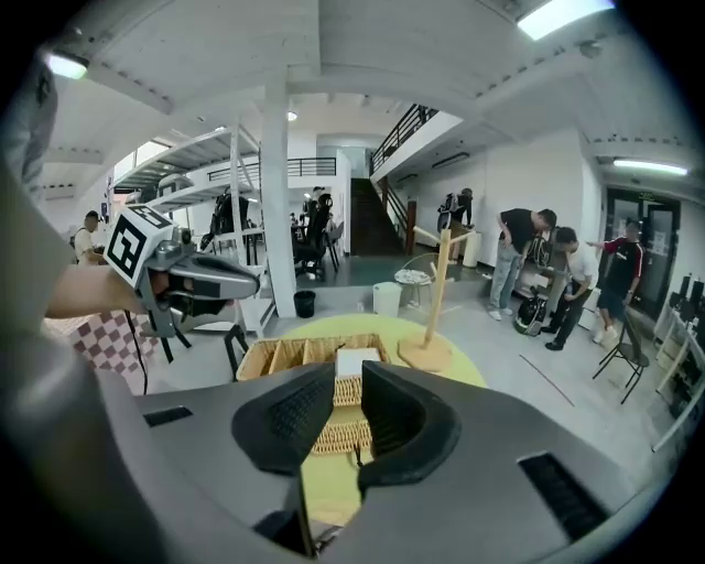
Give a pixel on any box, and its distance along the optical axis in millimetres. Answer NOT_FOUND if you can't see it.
(289, 359), 390 millimetres
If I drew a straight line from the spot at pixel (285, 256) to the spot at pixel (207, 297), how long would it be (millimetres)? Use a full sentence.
Taking depth into account, the spot at pixel (285, 256) and the spot at pixel (207, 297) are 1631 millimetres apart.
